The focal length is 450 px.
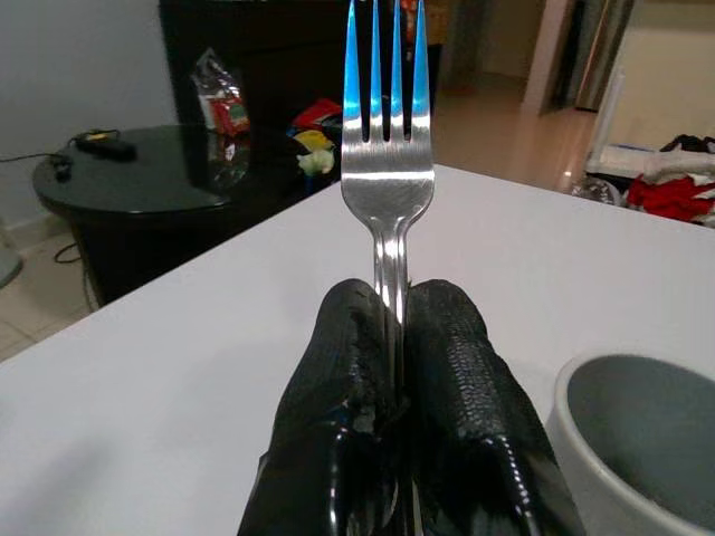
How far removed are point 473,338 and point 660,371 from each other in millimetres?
157

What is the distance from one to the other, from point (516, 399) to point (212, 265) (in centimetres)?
34.6

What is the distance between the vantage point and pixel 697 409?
18.0 centimetres

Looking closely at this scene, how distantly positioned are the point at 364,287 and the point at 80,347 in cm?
27.6

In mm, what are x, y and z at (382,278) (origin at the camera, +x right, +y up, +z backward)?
(6, -3, -103)

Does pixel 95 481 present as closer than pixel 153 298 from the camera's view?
Yes

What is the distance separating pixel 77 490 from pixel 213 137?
133.3cm

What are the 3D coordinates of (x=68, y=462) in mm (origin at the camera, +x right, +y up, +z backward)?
(-142, -98, -226)

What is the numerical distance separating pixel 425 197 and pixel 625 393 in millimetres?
143

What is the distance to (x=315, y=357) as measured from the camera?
0.224ft

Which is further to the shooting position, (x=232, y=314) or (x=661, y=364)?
(x=232, y=314)

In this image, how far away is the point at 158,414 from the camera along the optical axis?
251 millimetres

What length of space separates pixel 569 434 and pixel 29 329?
144.9cm

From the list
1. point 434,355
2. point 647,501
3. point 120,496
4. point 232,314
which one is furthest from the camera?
point 232,314

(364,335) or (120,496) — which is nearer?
(364,335)

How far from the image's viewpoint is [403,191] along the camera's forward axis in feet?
0.384

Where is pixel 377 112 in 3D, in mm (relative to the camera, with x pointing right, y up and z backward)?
(5, 41, -123)

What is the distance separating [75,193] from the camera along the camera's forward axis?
3.571 feet

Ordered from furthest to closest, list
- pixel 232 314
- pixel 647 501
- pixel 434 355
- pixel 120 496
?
pixel 232 314 > pixel 120 496 > pixel 647 501 > pixel 434 355

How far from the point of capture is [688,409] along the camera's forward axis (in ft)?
0.599

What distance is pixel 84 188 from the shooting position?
1.119 meters

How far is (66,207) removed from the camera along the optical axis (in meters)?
1.015

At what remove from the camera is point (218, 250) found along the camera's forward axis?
397 millimetres
